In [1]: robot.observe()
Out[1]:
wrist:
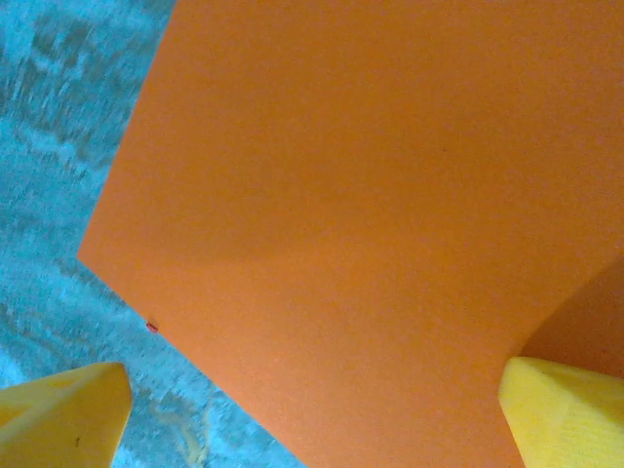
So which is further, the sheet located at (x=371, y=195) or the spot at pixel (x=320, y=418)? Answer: The spot at pixel (x=320, y=418)
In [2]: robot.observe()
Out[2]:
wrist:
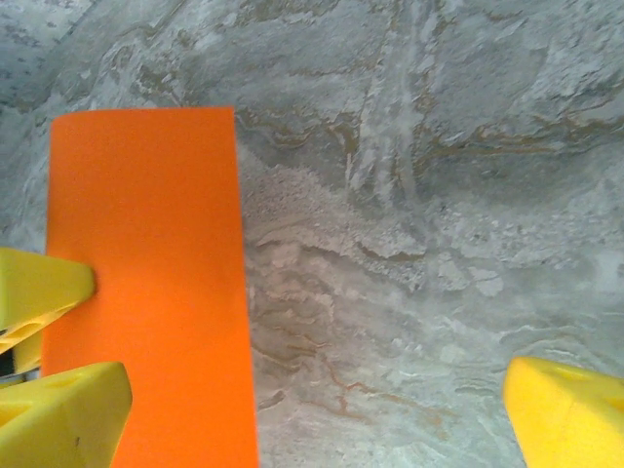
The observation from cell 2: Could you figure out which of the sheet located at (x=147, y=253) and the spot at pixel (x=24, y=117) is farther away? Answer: The spot at pixel (x=24, y=117)
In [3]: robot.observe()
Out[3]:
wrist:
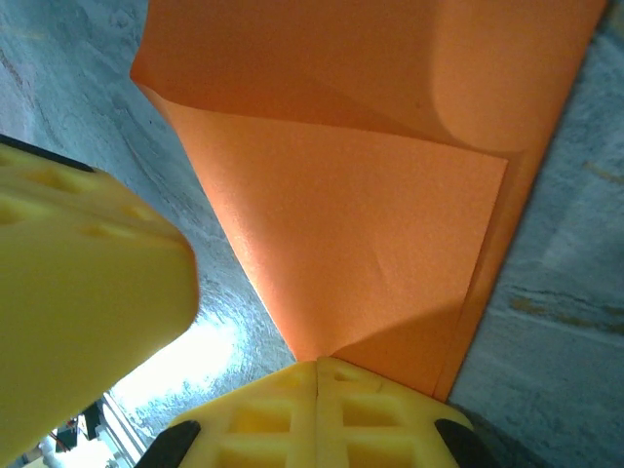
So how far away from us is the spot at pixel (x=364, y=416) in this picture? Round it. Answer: 7cm
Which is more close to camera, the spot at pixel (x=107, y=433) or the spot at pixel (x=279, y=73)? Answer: The spot at pixel (x=279, y=73)
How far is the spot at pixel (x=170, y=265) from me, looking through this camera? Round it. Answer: 6cm
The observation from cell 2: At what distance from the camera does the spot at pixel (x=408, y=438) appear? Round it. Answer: 19cm
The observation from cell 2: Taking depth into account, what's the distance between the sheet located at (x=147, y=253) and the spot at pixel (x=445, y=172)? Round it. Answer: 15cm
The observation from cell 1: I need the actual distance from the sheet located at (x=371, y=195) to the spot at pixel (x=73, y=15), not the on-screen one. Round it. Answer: 10cm
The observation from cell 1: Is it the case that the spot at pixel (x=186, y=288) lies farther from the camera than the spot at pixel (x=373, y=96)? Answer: Yes
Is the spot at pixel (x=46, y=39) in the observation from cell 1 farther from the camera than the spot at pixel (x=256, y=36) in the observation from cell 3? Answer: Yes
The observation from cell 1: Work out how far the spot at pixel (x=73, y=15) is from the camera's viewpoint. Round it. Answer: 11cm
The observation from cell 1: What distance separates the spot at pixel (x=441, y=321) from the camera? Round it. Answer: 10cm
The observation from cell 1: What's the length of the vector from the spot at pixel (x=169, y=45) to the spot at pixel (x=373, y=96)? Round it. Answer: 6cm
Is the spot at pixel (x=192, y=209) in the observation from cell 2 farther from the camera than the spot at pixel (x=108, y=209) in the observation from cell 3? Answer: Yes
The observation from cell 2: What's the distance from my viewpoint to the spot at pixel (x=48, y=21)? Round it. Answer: 57cm
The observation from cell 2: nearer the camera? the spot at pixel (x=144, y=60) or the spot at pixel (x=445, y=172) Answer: The spot at pixel (x=445, y=172)
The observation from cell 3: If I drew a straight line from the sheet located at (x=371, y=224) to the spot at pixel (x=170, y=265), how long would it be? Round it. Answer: 4cm
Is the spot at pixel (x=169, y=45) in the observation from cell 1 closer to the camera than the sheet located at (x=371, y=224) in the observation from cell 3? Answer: No
